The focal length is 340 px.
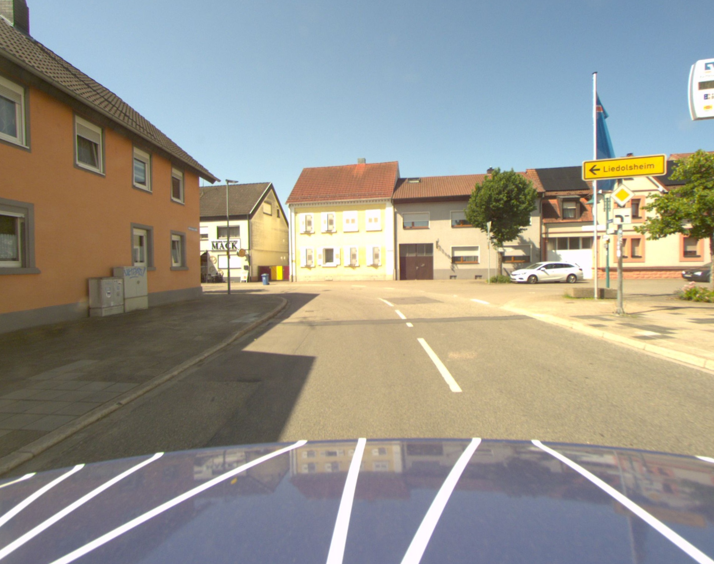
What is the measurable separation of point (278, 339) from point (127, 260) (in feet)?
22.8

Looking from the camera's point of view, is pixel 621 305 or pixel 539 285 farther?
pixel 539 285

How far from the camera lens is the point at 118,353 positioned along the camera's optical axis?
6.48 meters

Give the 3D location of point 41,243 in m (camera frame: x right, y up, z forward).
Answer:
(-7.62, 0.94, 8.32)

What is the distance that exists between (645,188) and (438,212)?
15.4 m

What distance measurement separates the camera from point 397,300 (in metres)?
15.6

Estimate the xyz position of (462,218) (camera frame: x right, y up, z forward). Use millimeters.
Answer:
(8999, 5367, 28155)

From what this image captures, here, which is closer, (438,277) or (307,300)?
(307,300)

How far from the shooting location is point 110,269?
34.8 ft

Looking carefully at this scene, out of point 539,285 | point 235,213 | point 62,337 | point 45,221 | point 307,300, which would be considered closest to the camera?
point 62,337

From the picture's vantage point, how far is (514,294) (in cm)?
1633

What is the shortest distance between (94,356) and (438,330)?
7217 millimetres

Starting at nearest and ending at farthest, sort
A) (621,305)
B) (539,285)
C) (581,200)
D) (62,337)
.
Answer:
(62,337) → (621,305) → (539,285) → (581,200)

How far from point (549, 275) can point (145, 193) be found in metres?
22.8

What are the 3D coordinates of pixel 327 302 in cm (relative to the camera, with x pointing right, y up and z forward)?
(-131, -90, 1550)

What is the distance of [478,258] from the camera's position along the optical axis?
28.1 meters

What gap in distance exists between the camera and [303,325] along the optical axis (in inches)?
384

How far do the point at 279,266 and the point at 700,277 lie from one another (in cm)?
3216

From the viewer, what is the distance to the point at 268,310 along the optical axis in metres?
12.4

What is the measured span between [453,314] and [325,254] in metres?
21.1

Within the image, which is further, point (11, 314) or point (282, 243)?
point (282, 243)

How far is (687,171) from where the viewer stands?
11933 millimetres

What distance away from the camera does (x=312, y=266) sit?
102 ft
